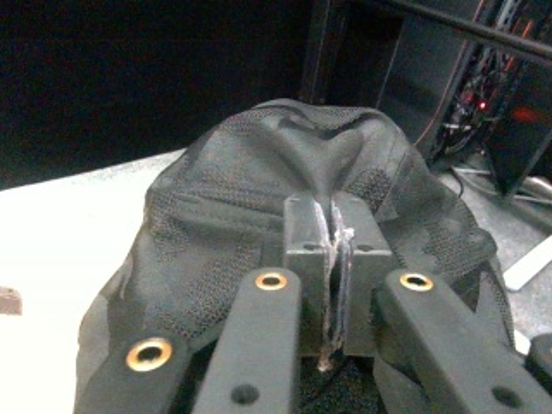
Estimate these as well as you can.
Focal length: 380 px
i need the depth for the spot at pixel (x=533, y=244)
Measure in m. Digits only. 1.549
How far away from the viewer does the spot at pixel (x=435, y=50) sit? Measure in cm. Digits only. 124.7
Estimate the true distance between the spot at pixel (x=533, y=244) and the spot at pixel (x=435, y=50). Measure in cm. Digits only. 92.8
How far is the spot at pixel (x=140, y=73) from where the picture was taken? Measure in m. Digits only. 1.147
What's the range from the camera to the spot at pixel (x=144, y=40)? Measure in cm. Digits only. 109.0
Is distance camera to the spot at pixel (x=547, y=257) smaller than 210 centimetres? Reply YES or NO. YES
